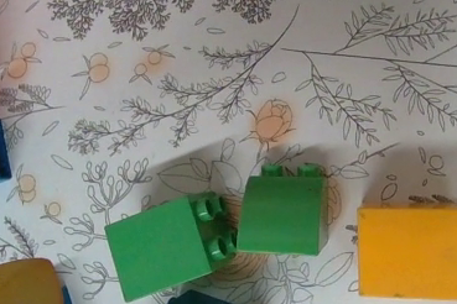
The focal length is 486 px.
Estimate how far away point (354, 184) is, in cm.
21.0
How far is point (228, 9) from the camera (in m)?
0.233
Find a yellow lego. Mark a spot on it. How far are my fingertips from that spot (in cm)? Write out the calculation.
Where the fingertips would meet: at (300, 279), depth: about 9.3 cm
Yellow lego: at (415, 251), depth: about 17.2 cm
Forward = object depth - fingertip depth = 17.2 - 9.3 = 7.9 cm
Right of the fingertips: about 4.2 cm
Down from the fingertips: about 2.0 cm
Total distance = sqrt(forward^2 + right^2 + down^2) = sqrt(7.9^2 + 4.2^2 + 2.0^2) = 9.2 cm
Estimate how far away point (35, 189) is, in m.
0.239
